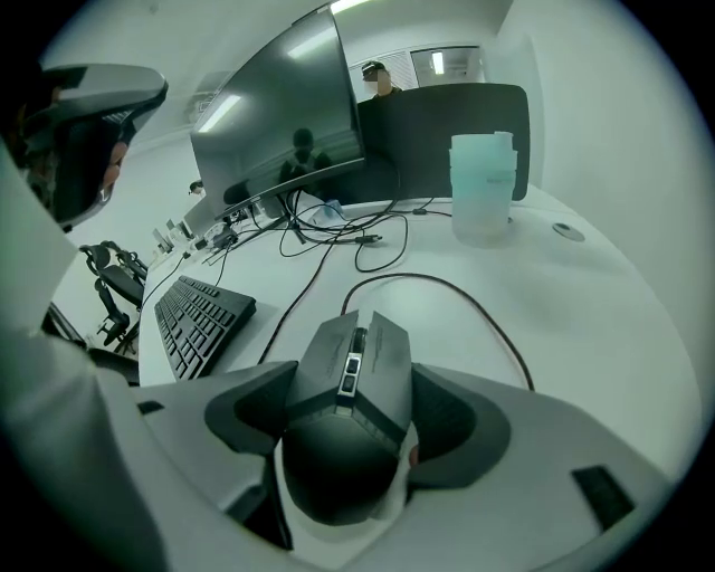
<question>Who is nearer to the camera, the spot at pixel (320, 152) or the spot at pixel (491, 320)?</question>
<answer>spot at pixel (491, 320)</answer>
<question>Estimate how far from the lens the spot at pixel (410, 337) is. Measure in cm. A rough figure will do.</question>
<answer>13</answer>
<question>Between the spot at pixel (456, 277) and the spot at pixel (447, 308), which is further from where the shot was taken?</question>
<answer>spot at pixel (456, 277)</answer>
<question>Find the real distance, not the image one, between the spot at pixel (447, 308) and the spot at pixel (467, 282). Measure in cm. A rough figure will do.</question>
<answer>4</answer>
<question>Please verify whether the lens is less than 9 cm from the spot at pixel (480, 230). (yes/no)</question>
<answer>No</answer>
